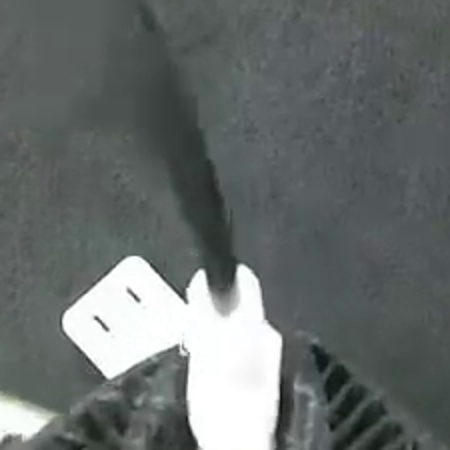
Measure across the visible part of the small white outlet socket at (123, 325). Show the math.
True size ≈ 3.2 cm
Opposite edges: (88, 357), (168, 285)
Size in pixels = √((168 − 88)² + (357 − 285)²) = 108 px
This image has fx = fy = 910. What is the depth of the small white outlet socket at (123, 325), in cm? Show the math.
Distance = focal length × true size / size in pixels = 910 × 3.2 / 108 = 27.0 cm
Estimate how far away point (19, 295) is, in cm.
27.0
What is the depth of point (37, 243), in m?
0.272
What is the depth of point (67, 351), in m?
0.269
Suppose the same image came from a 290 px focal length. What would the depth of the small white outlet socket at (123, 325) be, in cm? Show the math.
Distance = focal length × true size / size in pixels = 290 × 3.2 / 108 = 8.6 cm
